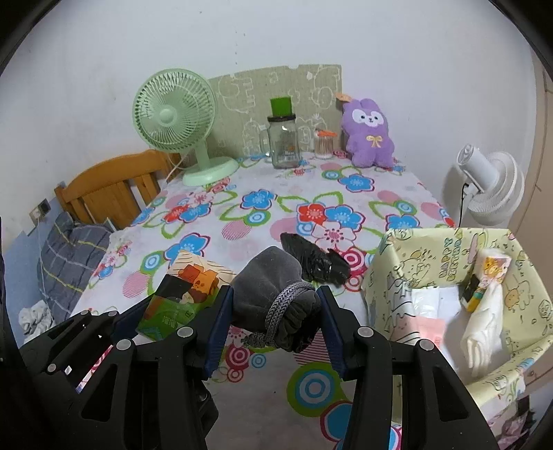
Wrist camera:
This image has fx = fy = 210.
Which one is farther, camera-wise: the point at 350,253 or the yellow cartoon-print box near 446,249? the point at 350,253
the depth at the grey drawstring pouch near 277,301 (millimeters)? 102 millimeters
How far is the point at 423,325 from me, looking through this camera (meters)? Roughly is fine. 0.16 meters
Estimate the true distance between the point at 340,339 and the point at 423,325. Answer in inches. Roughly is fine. 6 inches
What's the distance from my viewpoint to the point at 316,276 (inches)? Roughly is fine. 9 inches
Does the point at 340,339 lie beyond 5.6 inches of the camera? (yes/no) no
